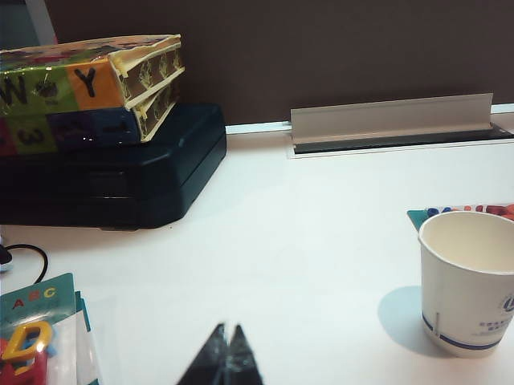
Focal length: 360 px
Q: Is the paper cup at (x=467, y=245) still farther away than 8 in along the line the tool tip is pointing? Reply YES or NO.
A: NO
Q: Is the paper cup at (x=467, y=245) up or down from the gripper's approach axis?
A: down
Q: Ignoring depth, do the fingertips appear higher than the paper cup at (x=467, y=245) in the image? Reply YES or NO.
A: NO
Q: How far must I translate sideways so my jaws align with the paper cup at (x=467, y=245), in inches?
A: right by 6.3 in
